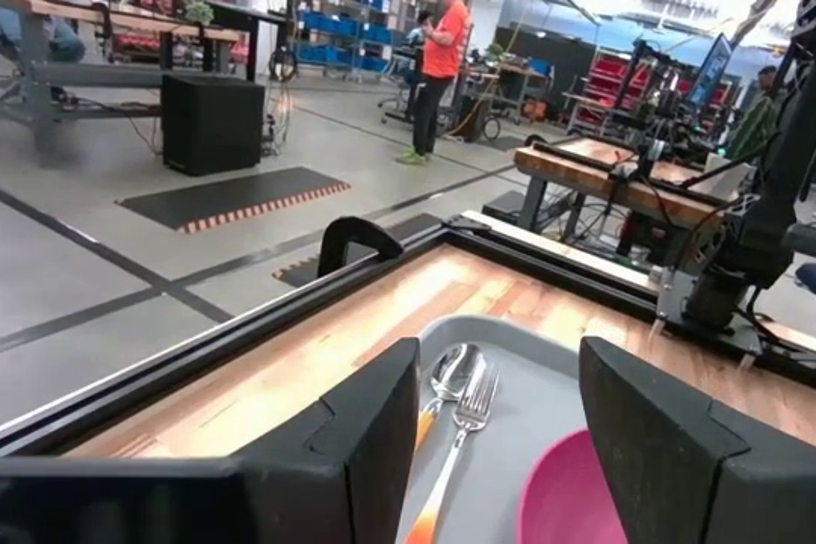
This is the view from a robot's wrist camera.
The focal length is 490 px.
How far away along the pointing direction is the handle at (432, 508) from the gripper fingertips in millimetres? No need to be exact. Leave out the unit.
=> 135
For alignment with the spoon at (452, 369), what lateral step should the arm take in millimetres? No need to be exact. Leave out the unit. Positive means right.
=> -18
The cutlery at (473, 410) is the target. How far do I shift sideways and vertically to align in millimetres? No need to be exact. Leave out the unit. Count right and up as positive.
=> [-1, -174]
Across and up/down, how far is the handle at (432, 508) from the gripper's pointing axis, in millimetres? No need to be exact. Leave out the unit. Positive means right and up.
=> [-28, -180]
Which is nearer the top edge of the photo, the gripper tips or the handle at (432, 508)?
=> the gripper tips
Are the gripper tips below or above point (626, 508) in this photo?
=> above
